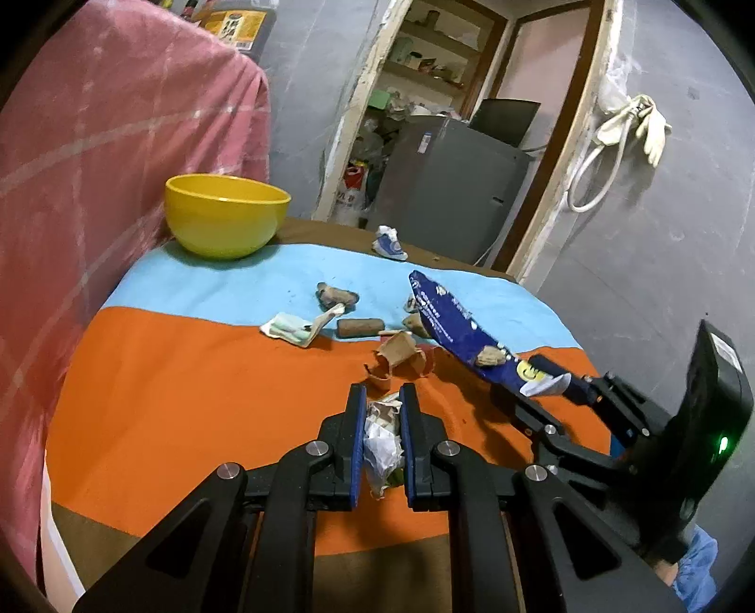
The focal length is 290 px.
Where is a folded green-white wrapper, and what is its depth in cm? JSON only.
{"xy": [289, 328], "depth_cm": 19.7}
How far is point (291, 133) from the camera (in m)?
0.58
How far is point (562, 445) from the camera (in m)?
0.12
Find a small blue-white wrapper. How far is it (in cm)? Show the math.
Position in the image: (390, 243)
Edges: (387, 258), (396, 230)
Apparent size = √((396 - 387)² + (258 - 230)²) = 29 px
True size ≈ 3.6 cm
Distance from the camera = focal length · true size / apparent size = 290 · 3.6 / 29 = 36.0 cm
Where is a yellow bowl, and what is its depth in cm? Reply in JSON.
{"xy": [227, 215], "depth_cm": 20.7}
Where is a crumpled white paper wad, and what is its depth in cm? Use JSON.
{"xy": [383, 446], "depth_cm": 9.2}
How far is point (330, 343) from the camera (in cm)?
20.5
